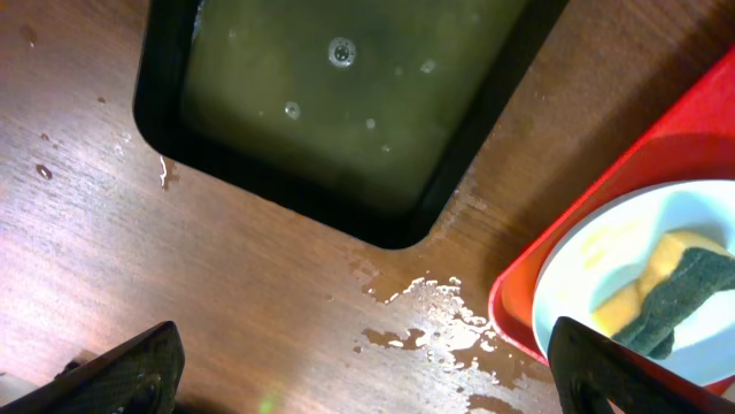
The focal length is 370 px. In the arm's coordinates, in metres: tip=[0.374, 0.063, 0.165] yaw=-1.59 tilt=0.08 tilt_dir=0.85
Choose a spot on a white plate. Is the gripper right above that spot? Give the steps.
White plate: at (598, 258)
Going straight down, the gripper lands at: (383, 157)
Gap right in the picture ≈ 0.161 m
Gap up in the picture ≈ -0.072 m
Picture right, in the arm's axes = (cos(yaw), sin(yaw)) = (cos(-1.59), sin(-1.59)) = (-0.019, -1.000)
Picture up, in the arm's axes = (-sin(yaw), cos(yaw)) = (1.000, -0.019)
Move = gap right × picture right + gap up × picture up = 0.161 × (-0.019, -1.000) + (-0.072) × (1.000, -0.019) = (-0.075, -0.160) m
Target = tip + move = (0.374, 0.063) + (-0.075, -0.160) = (0.299, -0.097) m
Length of the move = √((-0.075)² + (-0.160)²) = 0.177 m
Lined up (within 0.02 m)? 0.177 ≥ 0.02, so no
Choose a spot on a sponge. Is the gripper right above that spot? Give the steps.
Sponge: at (687, 274)
Going straight down, the gripper lands at: (383, 157)
Gap right in the picture ≈ 0.202 m
Gap up in the picture ≈ -0.065 m
Picture right, in the arm's axes = (cos(yaw), sin(yaw)) = (cos(-1.59), sin(-1.59)) = (-0.019, -1.000)
Picture up, in the arm's axes = (-sin(yaw), cos(yaw)) = (1.000, -0.019)
Move = gap right × picture right + gap up × picture up = 0.202 × (-0.019, -1.000) + (-0.065) × (1.000, -0.019) = (-0.069, -0.201) m
Target = tip + move = (0.374, 0.063) + (-0.069, -0.201) = (0.305, -0.138) m
Length of the move = √((-0.069)² + (-0.201)²) = 0.213 m
Lined up (within 0.02 m)? 0.213 ≥ 0.02, so no
